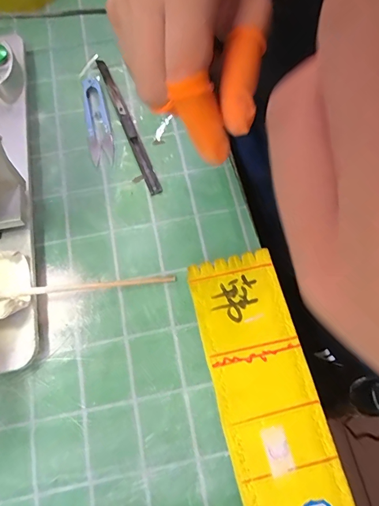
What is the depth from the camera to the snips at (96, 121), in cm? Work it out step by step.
Opposite edges: (86, 77), (99, 165)
Real size across the line of sight ≈ 8.9 cm
Apparent size = √((99 − 86)² + (165 − 77)²) = 89 px
Focal length ≈ 380 px
Distance = focal length × real size ÷ apparent size = 380 × 8.9 ÷ 89 = 38.0 cm
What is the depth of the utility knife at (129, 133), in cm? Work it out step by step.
Opposite edges: (100, 59), (157, 194)
Real size across the line of sight ≈ 14.6 cm
Apparent size = √((157 − 100)² + (194 − 59)²) = 147 px
Distance = focal length × real size ÷ apparent size = 380 × 14.6 ÷ 147 = 37.7 cm
